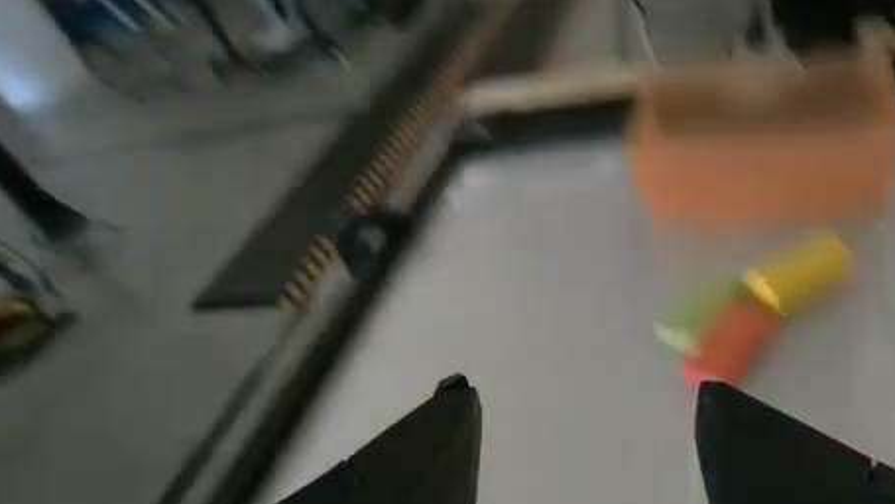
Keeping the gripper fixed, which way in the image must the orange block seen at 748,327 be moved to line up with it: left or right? left
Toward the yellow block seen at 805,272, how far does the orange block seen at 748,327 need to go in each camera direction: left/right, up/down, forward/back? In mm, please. right: 41, up: 33, forward: 14
